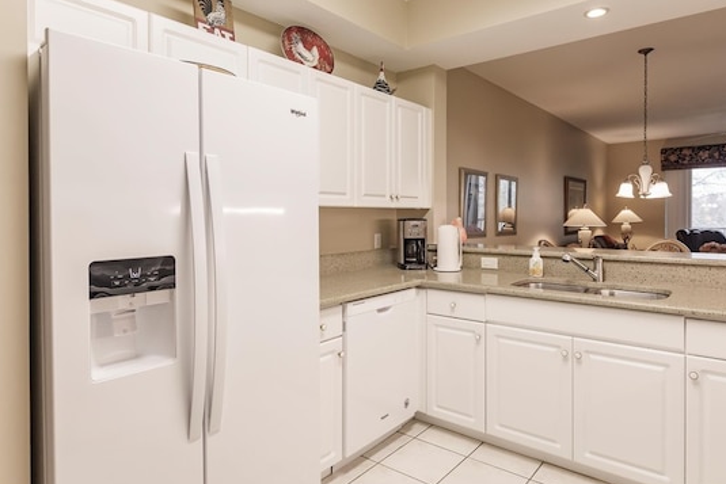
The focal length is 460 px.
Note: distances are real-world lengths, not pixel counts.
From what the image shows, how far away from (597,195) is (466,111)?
5032 millimetres

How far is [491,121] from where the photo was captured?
4564mm

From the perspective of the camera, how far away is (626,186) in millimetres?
5464

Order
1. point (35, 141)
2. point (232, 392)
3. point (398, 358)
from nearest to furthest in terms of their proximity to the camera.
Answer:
point (35, 141)
point (232, 392)
point (398, 358)

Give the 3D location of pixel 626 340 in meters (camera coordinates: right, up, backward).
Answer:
(1.15, -0.43, -1.97)

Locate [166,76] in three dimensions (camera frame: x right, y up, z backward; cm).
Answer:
(-54, 46, -128)

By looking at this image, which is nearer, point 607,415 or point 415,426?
point 607,415

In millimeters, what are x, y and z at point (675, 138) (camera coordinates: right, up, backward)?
(5492, 1814, -7772)

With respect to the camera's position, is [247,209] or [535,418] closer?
[247,209]

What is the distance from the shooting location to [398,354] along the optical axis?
8.23ft

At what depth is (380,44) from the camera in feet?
9.67

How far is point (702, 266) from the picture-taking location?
7.45 ft

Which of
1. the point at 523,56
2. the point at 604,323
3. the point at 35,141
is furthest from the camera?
the point at 523,56

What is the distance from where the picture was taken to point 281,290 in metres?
1.59

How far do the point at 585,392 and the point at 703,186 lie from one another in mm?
7679

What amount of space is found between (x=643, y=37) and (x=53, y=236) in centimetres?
407

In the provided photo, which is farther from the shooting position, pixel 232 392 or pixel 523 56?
pixel 523 56

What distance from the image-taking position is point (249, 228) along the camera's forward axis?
148 centimetres

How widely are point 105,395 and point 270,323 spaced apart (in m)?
0.51

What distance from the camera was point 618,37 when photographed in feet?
11.3

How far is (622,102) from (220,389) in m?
5.87

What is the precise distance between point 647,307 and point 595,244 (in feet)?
15.7

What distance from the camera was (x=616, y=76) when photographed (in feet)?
14.6
